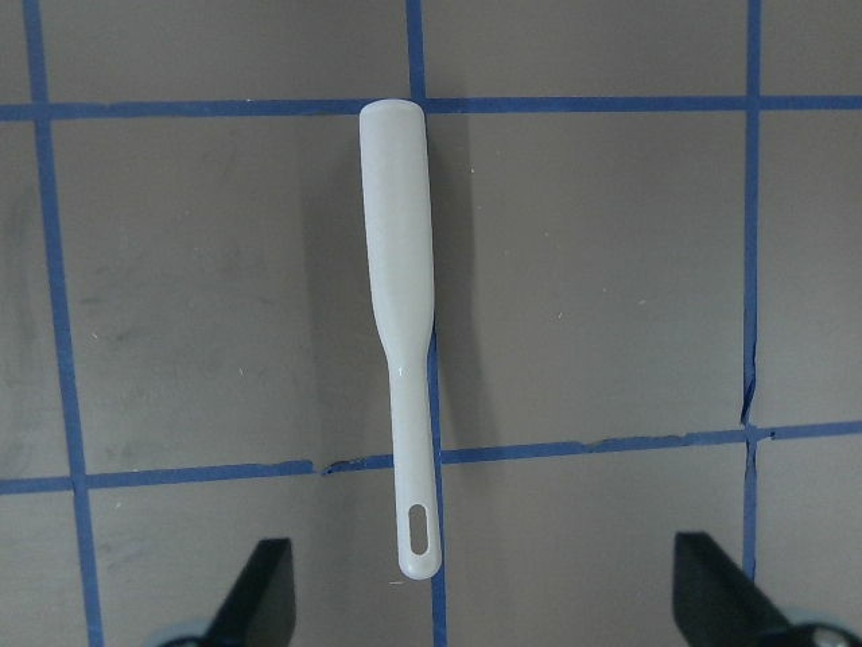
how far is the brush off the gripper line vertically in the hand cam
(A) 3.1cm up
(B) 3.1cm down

(A)

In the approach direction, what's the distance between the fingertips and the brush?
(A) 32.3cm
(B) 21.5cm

(B)

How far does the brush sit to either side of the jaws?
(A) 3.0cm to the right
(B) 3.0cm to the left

(B)

